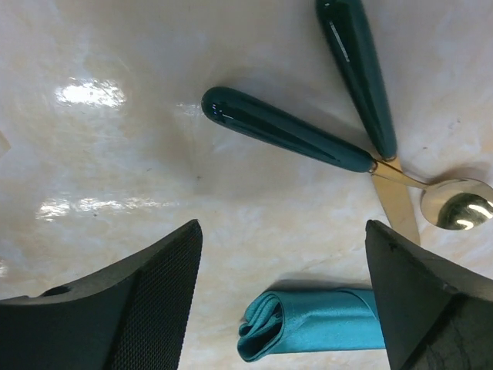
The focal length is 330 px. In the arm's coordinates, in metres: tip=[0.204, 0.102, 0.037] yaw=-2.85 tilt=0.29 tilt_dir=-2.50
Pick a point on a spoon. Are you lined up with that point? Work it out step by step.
Spoon: pixel (458, 200)
Going straight down, the gripper lands at: (270, 189)
Error right in the picture ≈ 0.099 m
Error up in the picture ≈ -0.013 m
Picture right, in the arm's axes = (cos(yaw), sin(yaw)) = (cos(-2.85), sin(-2.85)) = (-0.958, -0.287)
Picture up, in the arm's axes = (-sin(yaw), cos(yaw)) = (0.287, -0.958)
Move = error right × picture right + error up × picture up = 0.099 × (-0.958, -0.287) + (-0.013) × (0.287, -0.958) = (-0.099, -0.016) m
New position = tip + move = (0.204, 0.102) + (-0.099, -0.016) = (0.105, 0.086) m
Distance to move = √((-0.099)² + (-0.016)²) = 0.100 m
Lined up (within 0.02 m)? 0.100 ≥ 0.02, so no
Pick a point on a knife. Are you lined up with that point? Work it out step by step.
Knife: pixel (347, 38)
Going straight down, the gripper lands at: (270, 189)
Error right in the picture ≈ 0.027 m
Error up in the picture ≈ 0.075 m
Picture right, in the arm's axes = (cos(yaw), sin(yaw)) = (cos(-2.85), sin(-2.85)) = (-0.958, -0.287)
Picture up, in the arm's axes = (-sin(yaw), cos(yaw)) = (0.287, -0.958)
Move = error right × picture right + error up × picture up = 0.027 × (-0.958, -0.287) + 0.075 × (0.287, -0.958) = (-0.004, -0.080) m
New position = tip + move = (0.204, 0.102) + (-0.004, -0.080) = (0.200, 0.022) m
Distance to move = √((-0.004)² + (-0.080)²) = 0.080 m
Lined up (within 0.02 m)? 0.080 ≥ 0.02, so no
